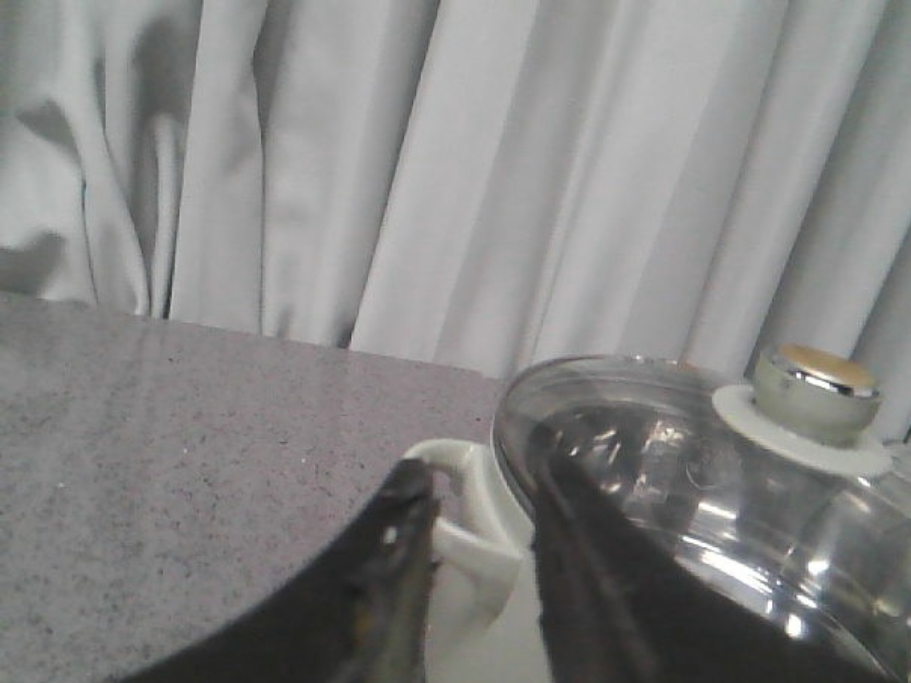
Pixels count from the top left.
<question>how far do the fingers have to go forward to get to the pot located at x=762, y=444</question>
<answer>I'd say 5.6 in.</answer>
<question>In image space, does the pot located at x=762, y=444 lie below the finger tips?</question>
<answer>No.</answer>
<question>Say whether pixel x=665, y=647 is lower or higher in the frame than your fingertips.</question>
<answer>In the frame, pixel x=665, y=647 appears lower than the fingertips.</answer>
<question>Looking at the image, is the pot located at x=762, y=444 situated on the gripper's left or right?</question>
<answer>It's right for the pot located at x=762, y=444.</answer>
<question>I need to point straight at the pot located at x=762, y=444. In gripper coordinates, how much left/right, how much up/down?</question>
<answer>You'd move 4.1 in to the right and 2.4 in down.</answer>
